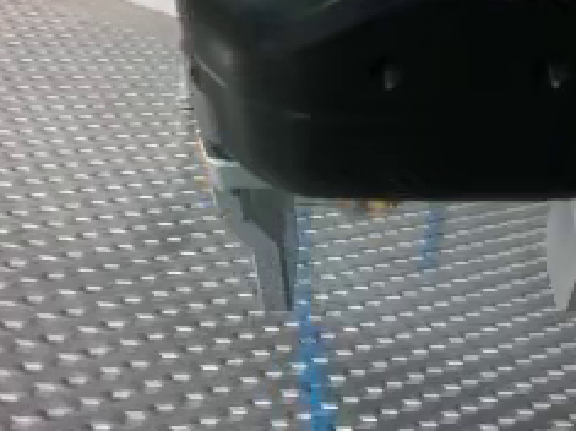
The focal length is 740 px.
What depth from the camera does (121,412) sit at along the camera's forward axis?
0.334 meters

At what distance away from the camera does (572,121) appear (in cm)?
8.4

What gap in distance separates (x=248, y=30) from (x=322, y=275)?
0.367 metres

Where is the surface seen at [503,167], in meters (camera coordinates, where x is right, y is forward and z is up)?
(0.026, 0.089, 0.006)

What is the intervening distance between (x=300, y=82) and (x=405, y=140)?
0.048 ft

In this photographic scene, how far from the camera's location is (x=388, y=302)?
1.424 feet

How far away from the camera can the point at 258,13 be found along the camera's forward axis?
0.260ft

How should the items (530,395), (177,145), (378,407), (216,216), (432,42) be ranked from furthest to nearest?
(177,145), (216,216), (530,395), (378,407), (432,42)

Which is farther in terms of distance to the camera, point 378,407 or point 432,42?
point 378,407

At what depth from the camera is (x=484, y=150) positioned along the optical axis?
0.087 m

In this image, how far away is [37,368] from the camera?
0.349m

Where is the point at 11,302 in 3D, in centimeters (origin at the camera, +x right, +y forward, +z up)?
(-13.3, 37.7, -4.3)

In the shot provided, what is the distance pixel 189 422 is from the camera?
33.5cm

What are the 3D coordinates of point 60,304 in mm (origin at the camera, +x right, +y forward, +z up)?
(-112, 383, -45)

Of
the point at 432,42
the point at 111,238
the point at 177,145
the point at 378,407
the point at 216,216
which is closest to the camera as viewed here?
the point at 432,42

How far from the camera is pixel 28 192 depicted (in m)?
0.453

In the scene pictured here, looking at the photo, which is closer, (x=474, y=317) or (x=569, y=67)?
(x=569, y=67)

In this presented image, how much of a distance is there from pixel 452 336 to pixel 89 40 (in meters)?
0.397

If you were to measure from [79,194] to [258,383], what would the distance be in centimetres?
17.4

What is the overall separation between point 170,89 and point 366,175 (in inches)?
20.68

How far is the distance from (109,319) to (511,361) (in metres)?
0.220

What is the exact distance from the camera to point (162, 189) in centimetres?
48.4

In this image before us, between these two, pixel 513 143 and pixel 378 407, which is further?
pixel 378 407
